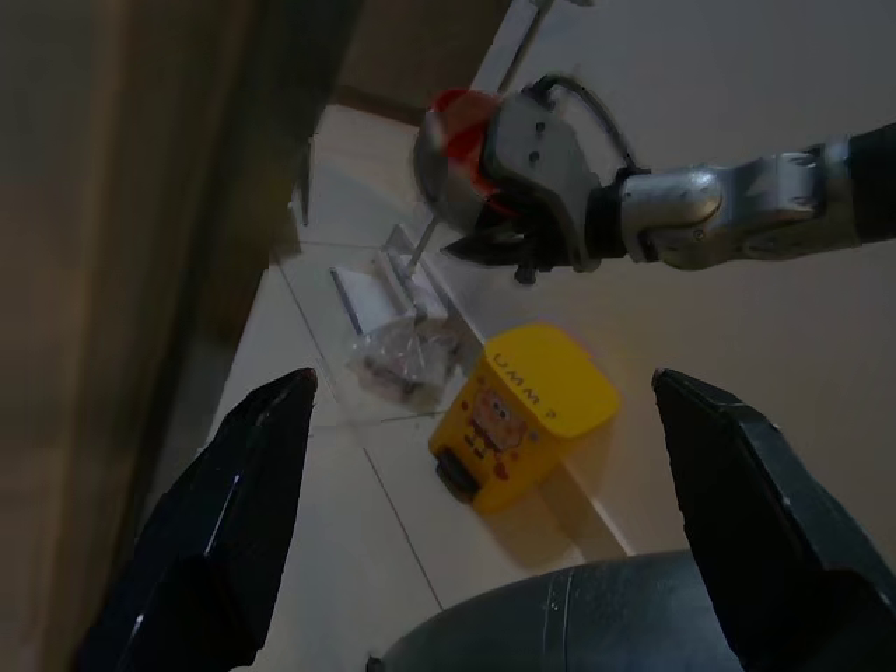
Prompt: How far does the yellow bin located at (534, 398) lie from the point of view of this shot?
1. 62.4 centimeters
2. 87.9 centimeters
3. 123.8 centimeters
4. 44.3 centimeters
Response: 2

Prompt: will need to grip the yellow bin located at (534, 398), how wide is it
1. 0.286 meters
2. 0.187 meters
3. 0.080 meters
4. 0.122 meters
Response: 2

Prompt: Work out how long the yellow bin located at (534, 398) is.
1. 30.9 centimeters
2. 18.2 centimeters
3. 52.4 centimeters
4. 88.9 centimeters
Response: 1

